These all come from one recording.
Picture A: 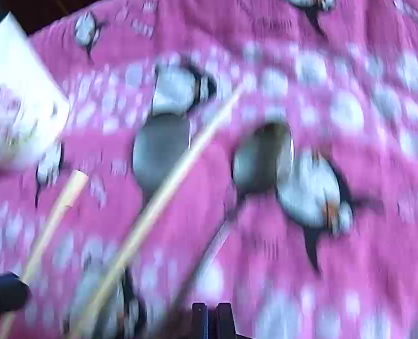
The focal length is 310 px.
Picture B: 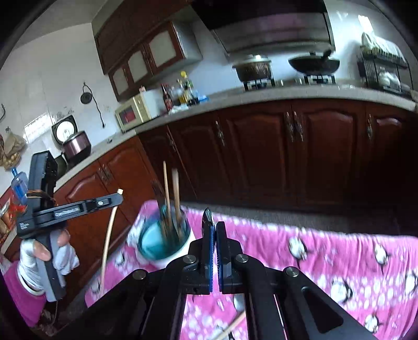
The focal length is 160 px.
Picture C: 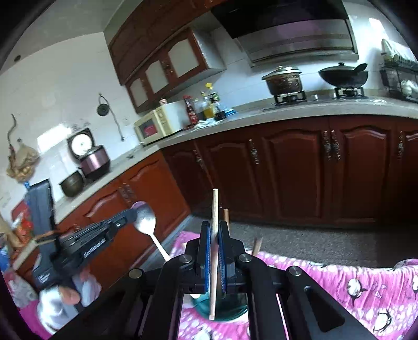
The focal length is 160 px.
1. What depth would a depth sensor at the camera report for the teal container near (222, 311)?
about 21.6 cm
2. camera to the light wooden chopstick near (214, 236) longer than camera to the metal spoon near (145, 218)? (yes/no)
no
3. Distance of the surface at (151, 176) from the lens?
about 121.6 cm
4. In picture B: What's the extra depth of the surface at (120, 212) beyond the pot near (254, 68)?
about 45.0 cm
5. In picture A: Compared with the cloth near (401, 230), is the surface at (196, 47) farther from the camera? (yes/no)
yes
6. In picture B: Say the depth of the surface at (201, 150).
about 105.2 cm
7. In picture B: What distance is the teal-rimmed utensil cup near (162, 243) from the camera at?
about 33.8 cm
